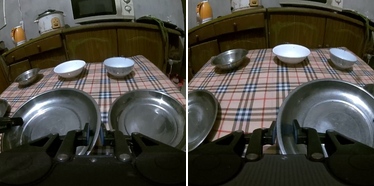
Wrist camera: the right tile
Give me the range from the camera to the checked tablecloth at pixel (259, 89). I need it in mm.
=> 325mm.
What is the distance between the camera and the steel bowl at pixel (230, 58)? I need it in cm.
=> 46.1cm.
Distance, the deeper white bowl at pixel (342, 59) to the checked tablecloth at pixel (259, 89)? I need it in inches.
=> 12.7in.
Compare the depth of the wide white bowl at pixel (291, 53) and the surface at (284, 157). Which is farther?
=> The wide white bowl at pixel (291, 53).
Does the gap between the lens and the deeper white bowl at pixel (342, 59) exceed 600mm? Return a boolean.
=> False
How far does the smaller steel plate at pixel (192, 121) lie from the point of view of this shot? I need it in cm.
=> 22.7cm.
